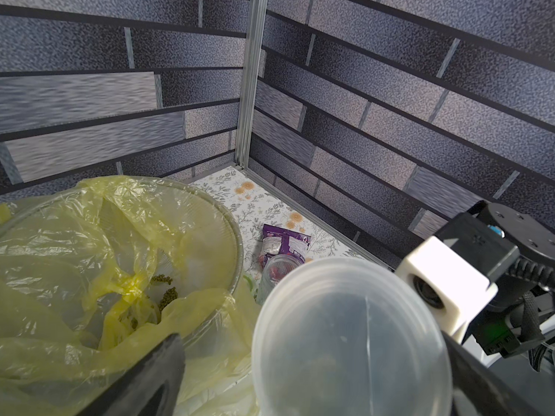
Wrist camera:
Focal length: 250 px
**Question:** The bucket seen at (230, 226) — how far ahead of the fingertips along the approach axis? A rough figure will do.
**Answer:** Looks like 212 mm.

**Question:** Which way is the bucket seen at (230, 226), left or right of the gripper jaws?
**Answer:** Left for the bucket seen at (230, 226).

